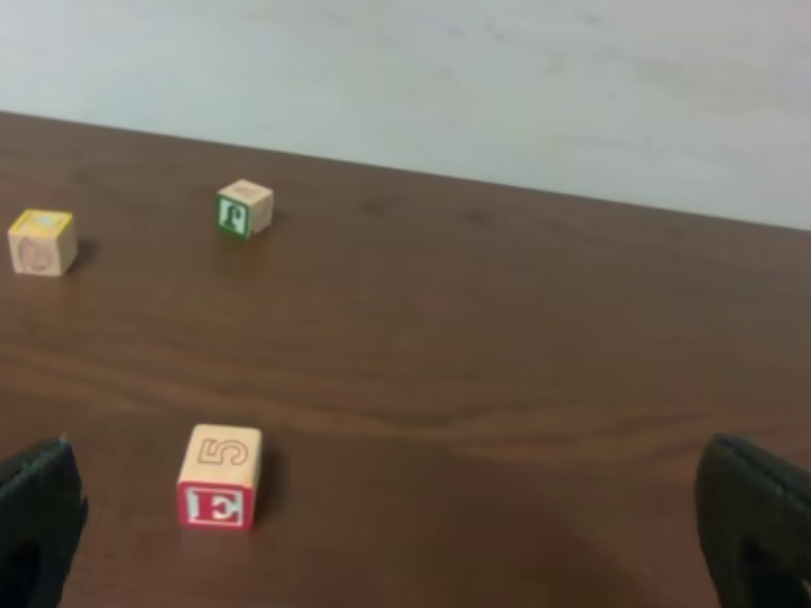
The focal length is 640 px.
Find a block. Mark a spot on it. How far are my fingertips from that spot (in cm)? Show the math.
Where the fingertips would meet: pixel (377, 486), depth: about 9.5 cm
Block: pixel (217, 481), depth: about 25.2 cm
Ahead = object depth - fingertip depth = 25.2 - 9.5 = 15.7 cm
Right of the fingertips: about -6.4 cm
Down from the fingertips: about 5.6 cm
Total distance = sqrt(ahead^2 + right^2 + down^2) = sqrt(15.7^2 + (-6.4)^2 + 5.6^2) = 17.9 cm
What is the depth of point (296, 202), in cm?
53.4
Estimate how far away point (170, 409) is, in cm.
32.0
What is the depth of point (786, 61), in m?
0.57
